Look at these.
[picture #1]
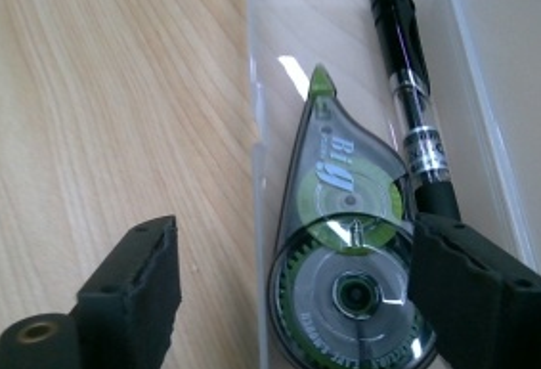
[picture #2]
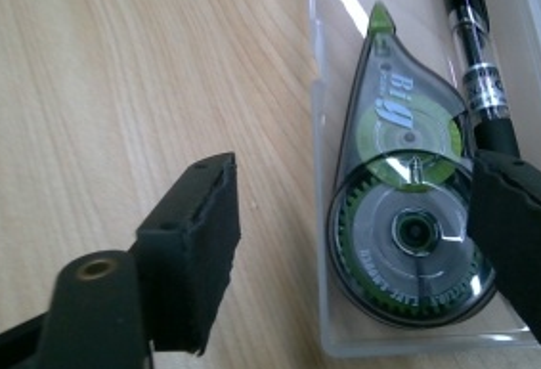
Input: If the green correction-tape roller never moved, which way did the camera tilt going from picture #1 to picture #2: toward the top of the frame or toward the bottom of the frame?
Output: toward the bottom of the frame
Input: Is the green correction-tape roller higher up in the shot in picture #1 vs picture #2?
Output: no
